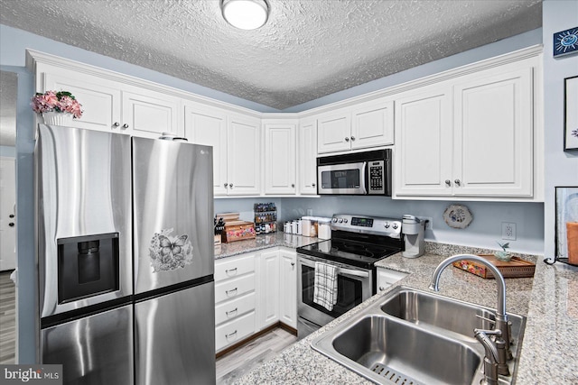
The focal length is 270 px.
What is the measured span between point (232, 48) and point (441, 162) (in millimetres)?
1801

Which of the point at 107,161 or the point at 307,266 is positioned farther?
the point at 307,266

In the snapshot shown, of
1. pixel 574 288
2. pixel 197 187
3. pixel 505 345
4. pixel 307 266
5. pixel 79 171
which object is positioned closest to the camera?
pixel 505 345

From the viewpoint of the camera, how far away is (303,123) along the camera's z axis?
291cm

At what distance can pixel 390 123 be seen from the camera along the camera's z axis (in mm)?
2244

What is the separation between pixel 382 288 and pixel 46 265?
203 centimetres

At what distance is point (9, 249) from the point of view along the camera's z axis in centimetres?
201

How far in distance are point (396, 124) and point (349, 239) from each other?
1.18 m

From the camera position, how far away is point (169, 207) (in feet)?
5.65

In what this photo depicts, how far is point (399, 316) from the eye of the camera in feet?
4.68

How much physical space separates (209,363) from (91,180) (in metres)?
1.48

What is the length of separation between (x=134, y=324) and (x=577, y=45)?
9.69 ft

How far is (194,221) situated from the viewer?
1851mm

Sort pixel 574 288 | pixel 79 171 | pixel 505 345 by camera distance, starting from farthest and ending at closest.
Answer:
pixel 79 171 > pixel 574 288 > pixel 505 345

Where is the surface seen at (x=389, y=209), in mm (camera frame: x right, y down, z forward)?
(967, 165, 2559)

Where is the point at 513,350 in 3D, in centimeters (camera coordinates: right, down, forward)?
(79, 56, 94)

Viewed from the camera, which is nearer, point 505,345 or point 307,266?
point 505,345

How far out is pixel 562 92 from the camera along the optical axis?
150 centimetres

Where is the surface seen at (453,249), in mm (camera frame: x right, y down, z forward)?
(1331, 459, 2152)

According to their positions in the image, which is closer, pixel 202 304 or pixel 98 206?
pixel 98 206

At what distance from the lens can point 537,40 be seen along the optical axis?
6.01 ft

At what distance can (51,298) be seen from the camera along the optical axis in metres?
1.33

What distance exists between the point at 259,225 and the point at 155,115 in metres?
1.64
